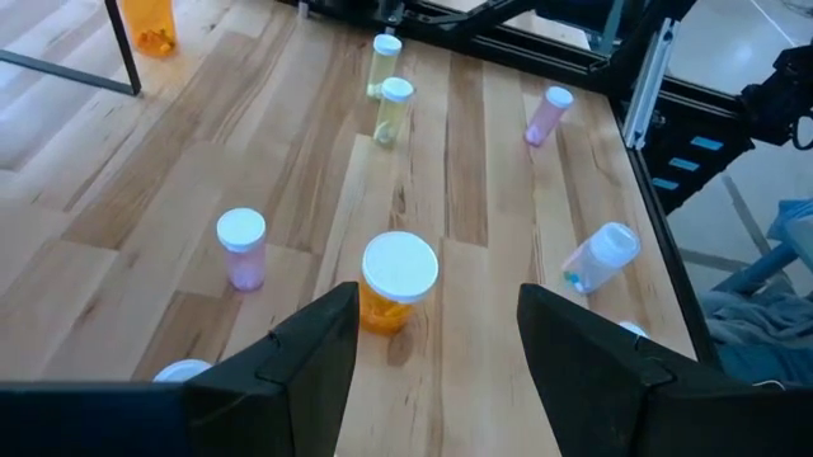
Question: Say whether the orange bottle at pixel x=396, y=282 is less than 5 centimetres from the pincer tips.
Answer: no

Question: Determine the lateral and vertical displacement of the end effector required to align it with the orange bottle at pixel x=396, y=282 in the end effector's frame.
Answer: left: 1.8 centimetres, down: 5.2 centimetres

